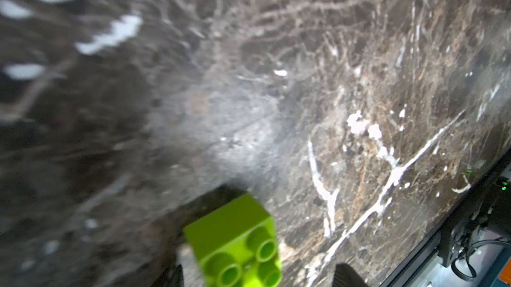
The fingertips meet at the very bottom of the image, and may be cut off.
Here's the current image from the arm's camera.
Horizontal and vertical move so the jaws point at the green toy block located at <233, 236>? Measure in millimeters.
8 left / 19 up

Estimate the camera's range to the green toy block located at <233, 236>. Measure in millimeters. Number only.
88

